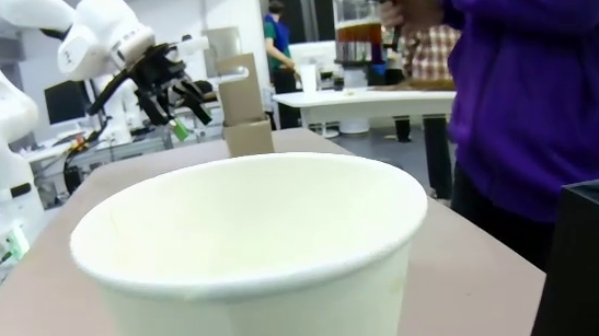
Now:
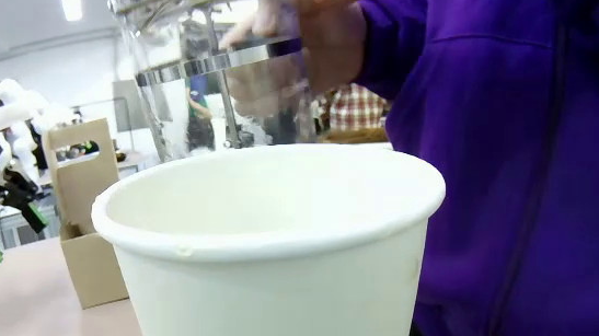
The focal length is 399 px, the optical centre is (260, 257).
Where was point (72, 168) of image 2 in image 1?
[229, 84]
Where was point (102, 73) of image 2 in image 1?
[192, 22]
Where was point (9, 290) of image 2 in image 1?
[169, 171]
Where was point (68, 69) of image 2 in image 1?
[158, 18]
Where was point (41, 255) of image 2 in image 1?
[185, 154]
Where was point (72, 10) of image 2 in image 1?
out of view
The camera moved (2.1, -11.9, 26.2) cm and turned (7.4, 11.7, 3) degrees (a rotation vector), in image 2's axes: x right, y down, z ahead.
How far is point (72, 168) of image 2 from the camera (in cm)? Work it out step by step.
Same point in image 1: (229, 84)
Lens distortion: too large to triangulate
Estimated depth ≈ 48.7 cm
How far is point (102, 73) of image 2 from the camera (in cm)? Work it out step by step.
Same point in image 1: (192, 22)
Lens distortion: too large to triangulate
Estimated depth ≈ 524.6 cm
